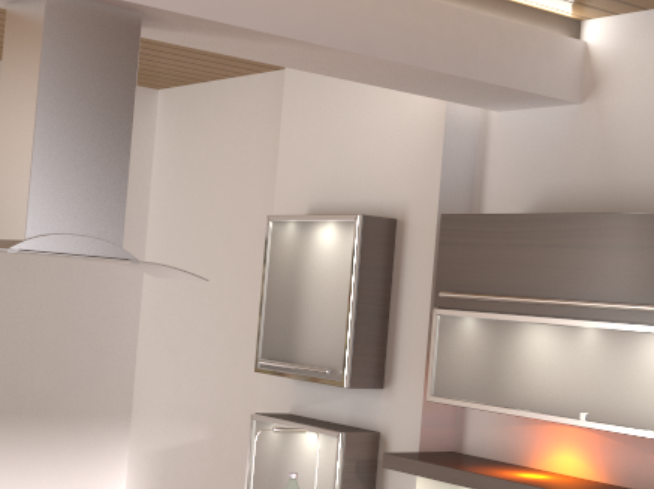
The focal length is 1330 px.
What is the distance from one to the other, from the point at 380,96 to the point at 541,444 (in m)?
1.42

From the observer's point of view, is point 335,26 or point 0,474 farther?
point 0,474

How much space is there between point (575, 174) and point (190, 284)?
2.49 m

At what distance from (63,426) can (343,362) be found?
7.37 feet

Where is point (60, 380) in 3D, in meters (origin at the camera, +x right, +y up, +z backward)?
(-1.23, -0.64, -6.35)

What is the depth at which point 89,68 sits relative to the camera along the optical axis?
131 inches

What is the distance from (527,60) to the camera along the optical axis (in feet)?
13.2

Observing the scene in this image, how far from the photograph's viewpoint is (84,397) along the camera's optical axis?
6.42 m

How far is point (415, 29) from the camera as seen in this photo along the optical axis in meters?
3.79

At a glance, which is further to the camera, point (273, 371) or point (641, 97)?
point (273, 371)

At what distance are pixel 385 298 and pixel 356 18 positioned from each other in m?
1.27

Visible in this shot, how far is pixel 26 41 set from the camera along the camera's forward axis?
3348mm

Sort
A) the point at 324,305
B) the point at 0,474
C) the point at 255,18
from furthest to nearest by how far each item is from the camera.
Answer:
the point at 0,474 → the point at 324,305 → the point at 255,18

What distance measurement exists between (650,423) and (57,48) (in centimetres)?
176

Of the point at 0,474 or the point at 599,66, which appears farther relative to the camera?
the point at 0,474

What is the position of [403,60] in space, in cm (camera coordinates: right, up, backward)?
(22, 52, -377)

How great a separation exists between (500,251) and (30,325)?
300 cm

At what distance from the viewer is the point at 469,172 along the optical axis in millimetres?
4561

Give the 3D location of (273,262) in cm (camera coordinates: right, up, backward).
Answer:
(-20, -7, -502)

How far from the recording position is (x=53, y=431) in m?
6.34

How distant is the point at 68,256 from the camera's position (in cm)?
332

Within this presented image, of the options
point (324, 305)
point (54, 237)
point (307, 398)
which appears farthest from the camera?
point (307, 398)

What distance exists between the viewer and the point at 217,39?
369 centimetres
